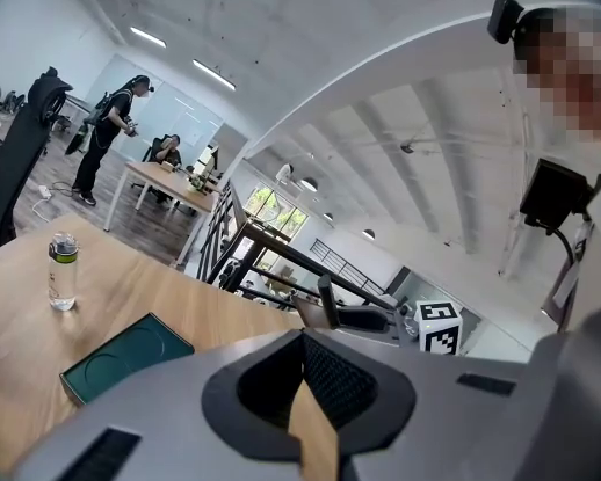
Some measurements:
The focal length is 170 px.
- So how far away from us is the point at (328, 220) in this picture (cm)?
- 663.2 centimeters
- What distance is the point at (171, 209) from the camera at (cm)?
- 294.1 centimeters
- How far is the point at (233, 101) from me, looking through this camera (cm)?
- 388.2 centimeters
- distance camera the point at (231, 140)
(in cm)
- 439.4 centimeters
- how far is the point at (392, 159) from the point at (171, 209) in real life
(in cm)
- 473.7 centimeters
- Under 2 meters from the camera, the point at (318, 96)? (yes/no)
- yes
